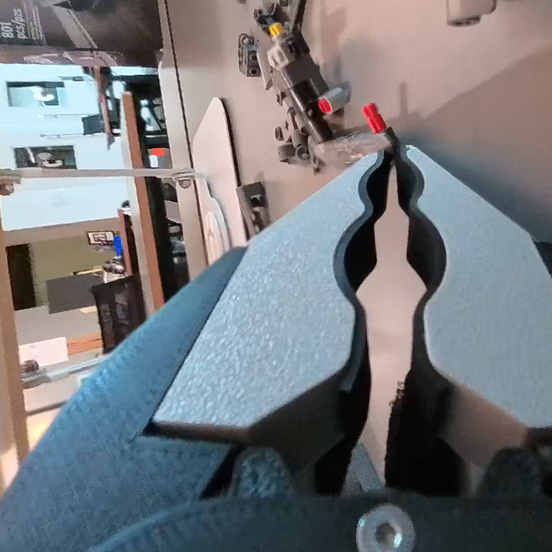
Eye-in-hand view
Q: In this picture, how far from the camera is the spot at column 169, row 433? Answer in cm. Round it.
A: 7 centimetres
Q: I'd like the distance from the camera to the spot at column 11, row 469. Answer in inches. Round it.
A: 15 inches
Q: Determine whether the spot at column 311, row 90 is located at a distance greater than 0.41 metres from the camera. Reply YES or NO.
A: NO
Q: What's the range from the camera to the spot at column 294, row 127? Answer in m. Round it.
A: 0.22 metres
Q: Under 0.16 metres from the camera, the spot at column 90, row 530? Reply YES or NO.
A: YES
